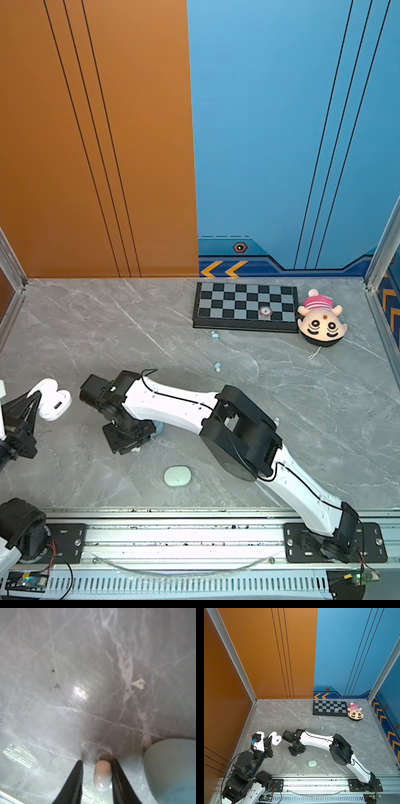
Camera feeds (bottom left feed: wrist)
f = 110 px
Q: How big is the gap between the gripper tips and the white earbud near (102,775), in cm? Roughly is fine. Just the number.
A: 1
